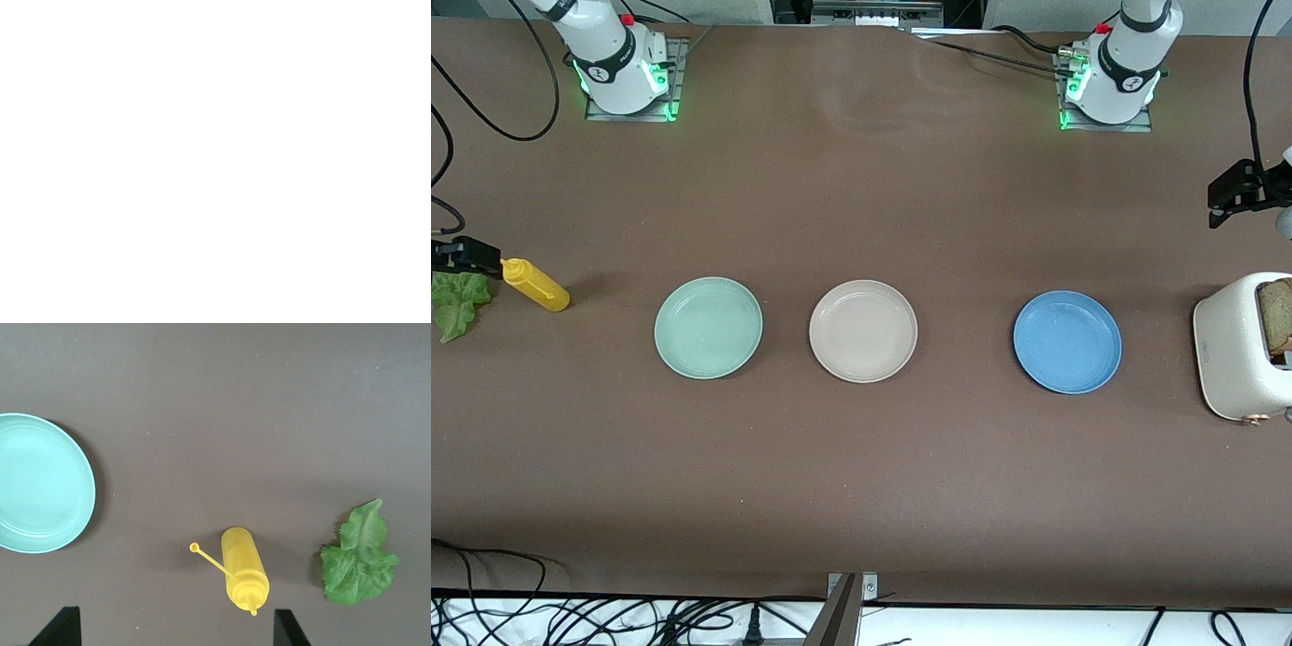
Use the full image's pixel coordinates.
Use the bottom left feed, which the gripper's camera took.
Quick one: lateral offset from the jaws to the mint-green plate at (23, 483)? Answer: Left 24.4 centimeters.
By how much should the gripper move forward to bring its tips level with the mint-green plate at (23, 483)? Answer: Around 32.0 centimeters.
